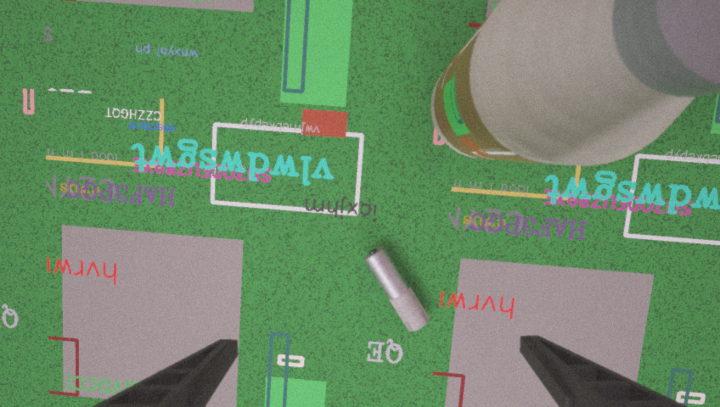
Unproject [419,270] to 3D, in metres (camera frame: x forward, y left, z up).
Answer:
(0.257, -0.035, -0.040)

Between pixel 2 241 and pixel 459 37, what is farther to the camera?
pixel 2 241

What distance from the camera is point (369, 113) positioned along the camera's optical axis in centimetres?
24.7

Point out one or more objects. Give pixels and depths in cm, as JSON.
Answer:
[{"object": "battery", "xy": [396, 288], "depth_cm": 24.4}, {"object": "bottle", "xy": [576, 78], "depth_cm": 9.6}]

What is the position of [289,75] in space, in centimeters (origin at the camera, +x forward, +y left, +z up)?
(24.6, 4.0, 7.3)

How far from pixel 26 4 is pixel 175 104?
100 millimetres

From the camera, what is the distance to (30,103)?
25.5cm

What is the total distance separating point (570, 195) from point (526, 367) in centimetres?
10.6

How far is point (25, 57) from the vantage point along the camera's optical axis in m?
0.251

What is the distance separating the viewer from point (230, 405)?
27.2 centimetres

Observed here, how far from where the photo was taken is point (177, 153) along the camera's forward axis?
0.254 meters

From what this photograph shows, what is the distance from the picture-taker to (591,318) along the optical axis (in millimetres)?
255

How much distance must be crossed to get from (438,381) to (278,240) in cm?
12.9

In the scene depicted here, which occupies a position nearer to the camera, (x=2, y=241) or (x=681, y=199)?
(x=681, y=199)

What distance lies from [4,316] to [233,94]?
0.659 ft

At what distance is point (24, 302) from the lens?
10.62 inches

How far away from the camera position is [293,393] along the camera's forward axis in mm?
269
